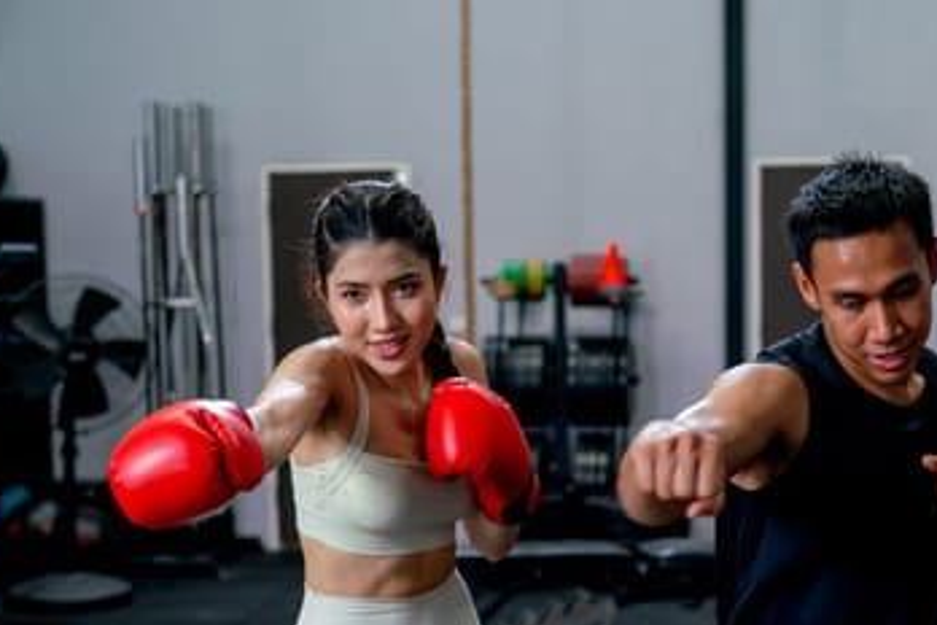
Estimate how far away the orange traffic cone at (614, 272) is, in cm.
751.2
